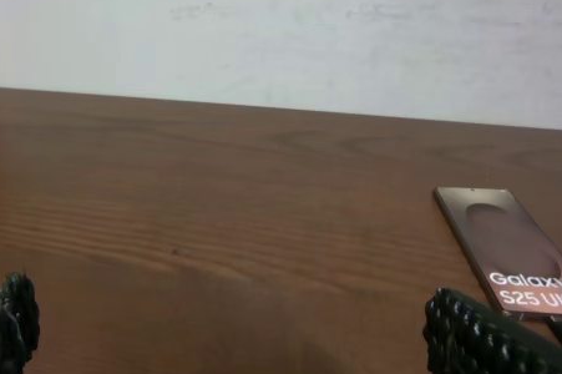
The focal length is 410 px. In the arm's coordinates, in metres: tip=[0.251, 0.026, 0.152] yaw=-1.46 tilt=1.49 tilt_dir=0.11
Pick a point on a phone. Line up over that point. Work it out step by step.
Phone: at (516, 248)
Where the gripper would land: below the picture
Offset right in the picture ≈ 0.241 m
Offset up in the picture ≈ 0.197 m
Picture right, in the arm's axes = (cos(yaw), sin(yaw)) = (cos(-1.46), sin(-1.46)) = (0.111, -0.994)
Picture up, in the arm's axes = (-sin(yaw), cos(yaw)) = (0.994, 0.111)
Move = offset right × picture right + offset up × picture up = 0.241 × (0.111, -0.994) + 0.197 × (0.994, 0.111) = (0.223, -0.218) m
Goal = tip + move = (0.251, 0.026) + (0.223, -0.218) = (0.474, -0.192) m
Length of the move = √(0.223² + (-0.218)²) = 0.312 m
Already lined up (within 0.02 m)? 0.312 ≥ 0.02, so no
